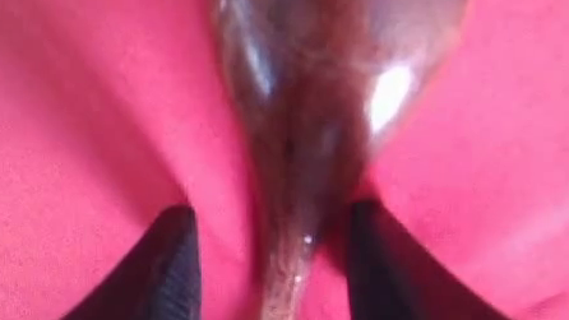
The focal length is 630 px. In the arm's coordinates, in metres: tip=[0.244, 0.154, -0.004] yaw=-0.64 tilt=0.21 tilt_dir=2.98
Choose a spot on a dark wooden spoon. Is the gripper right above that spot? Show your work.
Dark wooden spoon: pixel (338, 12)
Going straight down, the gripper lands at: (273, 252)
Error right in the picture ≈ 0.009 m
Error up in the picture ≈ 0.052 m
Picture right, in the arm's axes = (cos(yaw), sin(yaw)) = (cos(-0.64), sin(-0.64)) = (0.802, -0.597)
Picture up, in the arm's axes = (-sin(yaw), cos(yaw)) = (0.597, 0.802)
Move = error right * picture right + error up * picture up = 0.009 * (0.802, -0.597) + 0.052 * (0.597, 0.802) = (0.038, 0.036) m
Goal = tip + move = (0.244, 0.154) + (0.038, 0.036) = (0.282, 0.190) m
Distance to move = sqrt(0.038^2 + 0.036^2) = 0.052 m
Lined up (within 0.02 m)? 0.052 >= 0.02, so no
